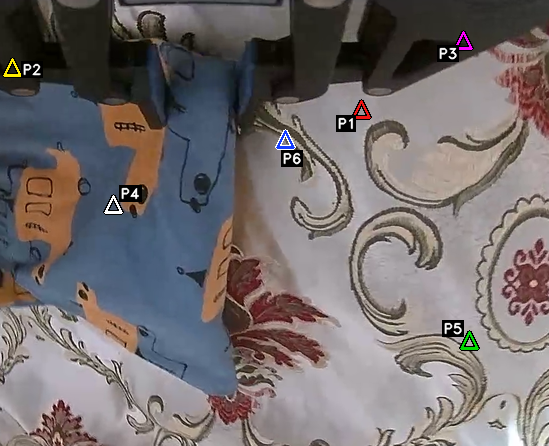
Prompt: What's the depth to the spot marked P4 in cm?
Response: Around 18.5 cm.

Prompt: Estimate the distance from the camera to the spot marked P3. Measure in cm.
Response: Around 7.2 cm.

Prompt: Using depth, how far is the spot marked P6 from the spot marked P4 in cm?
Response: Around 8.5 cm.

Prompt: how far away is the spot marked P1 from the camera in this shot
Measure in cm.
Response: Around 15.7 cm.

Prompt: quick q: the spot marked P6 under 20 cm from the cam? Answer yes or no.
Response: Yes.

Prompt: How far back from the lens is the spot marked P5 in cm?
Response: Around 20.3 cm.

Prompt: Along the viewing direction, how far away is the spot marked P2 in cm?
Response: Around 7.3 cm.

